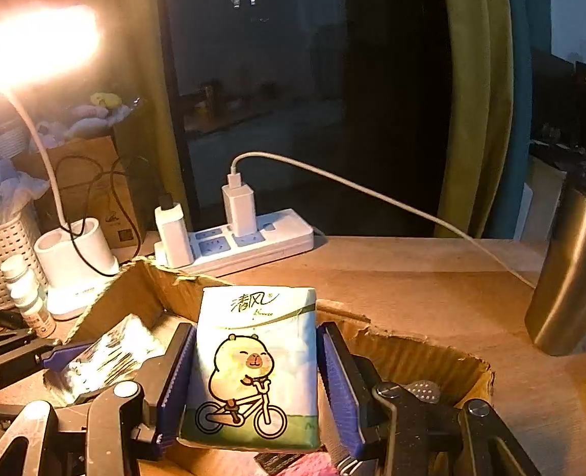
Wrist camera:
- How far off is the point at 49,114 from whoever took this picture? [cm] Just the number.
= 33
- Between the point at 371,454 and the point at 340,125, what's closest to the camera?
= point at 371,454
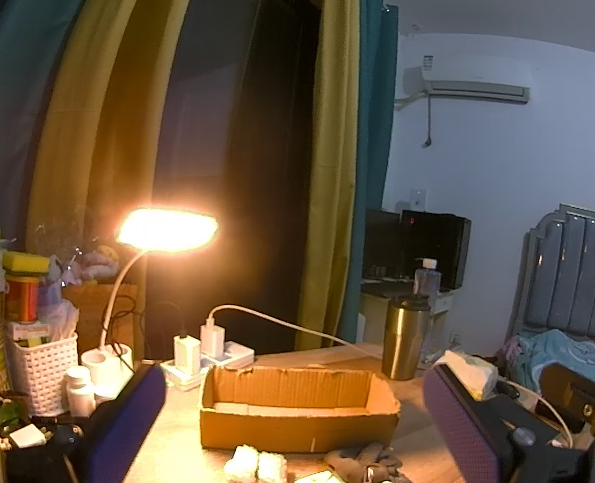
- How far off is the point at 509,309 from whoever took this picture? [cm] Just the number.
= 188
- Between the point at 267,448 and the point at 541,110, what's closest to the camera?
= point at 267,448
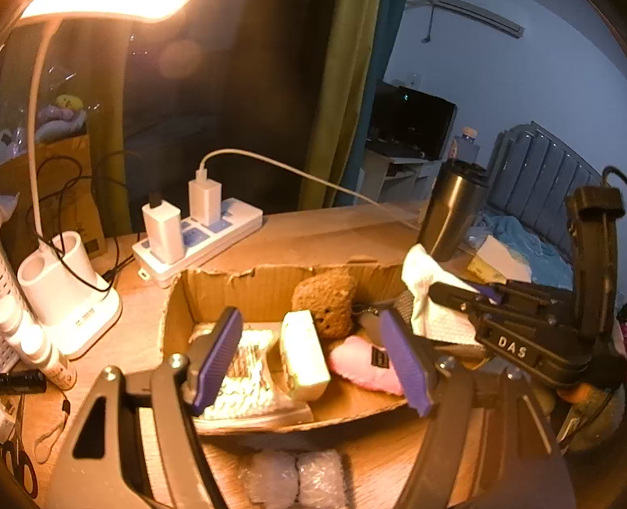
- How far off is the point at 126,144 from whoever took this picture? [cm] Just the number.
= 37
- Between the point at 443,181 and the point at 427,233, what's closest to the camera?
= point at 443,181
